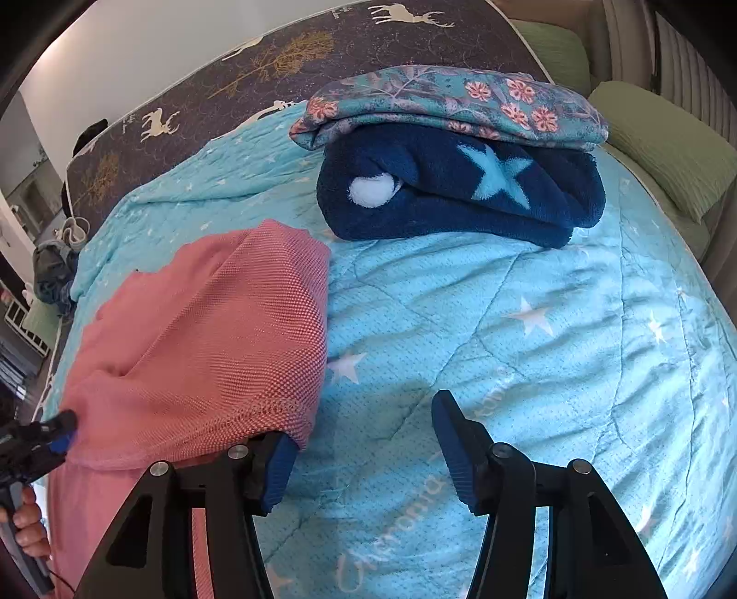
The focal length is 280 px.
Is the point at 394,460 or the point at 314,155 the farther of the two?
the point at 314,155

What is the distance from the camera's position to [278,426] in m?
0.088

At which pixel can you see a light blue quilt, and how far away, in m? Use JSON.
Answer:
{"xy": [460, 322], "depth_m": 0.145}

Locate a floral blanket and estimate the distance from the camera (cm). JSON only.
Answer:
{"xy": [452, 104], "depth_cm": 12.2}

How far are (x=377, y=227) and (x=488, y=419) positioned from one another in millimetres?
136

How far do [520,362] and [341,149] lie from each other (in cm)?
15.5

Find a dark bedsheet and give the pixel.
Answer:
[286, 60]

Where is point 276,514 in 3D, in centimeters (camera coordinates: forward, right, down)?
(10.1, -4.2, 8.5)

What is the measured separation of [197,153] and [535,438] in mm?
889

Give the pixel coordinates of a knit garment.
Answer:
(202, 341)

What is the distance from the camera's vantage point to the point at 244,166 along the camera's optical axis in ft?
1.691

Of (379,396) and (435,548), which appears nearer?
(435,548)

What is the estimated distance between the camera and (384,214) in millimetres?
176

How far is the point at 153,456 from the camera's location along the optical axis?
0.100 m

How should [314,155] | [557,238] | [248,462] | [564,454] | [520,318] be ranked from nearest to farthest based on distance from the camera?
[248,462], [564,454], [520,318], [557,238], [314,155]

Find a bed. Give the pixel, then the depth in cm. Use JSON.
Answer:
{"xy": [529, 349], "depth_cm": 12.9}

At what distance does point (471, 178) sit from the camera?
0.479 ft

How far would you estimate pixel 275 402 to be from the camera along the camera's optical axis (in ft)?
0.307

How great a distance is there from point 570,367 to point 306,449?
0.137 meters

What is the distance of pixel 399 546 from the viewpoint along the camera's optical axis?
0.282ft

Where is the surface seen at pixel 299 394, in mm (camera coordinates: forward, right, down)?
(100, -26, 26)

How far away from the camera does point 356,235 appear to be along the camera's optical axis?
18.9 cm

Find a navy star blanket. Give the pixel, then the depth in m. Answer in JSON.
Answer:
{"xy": [460, 194], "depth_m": 0.156}
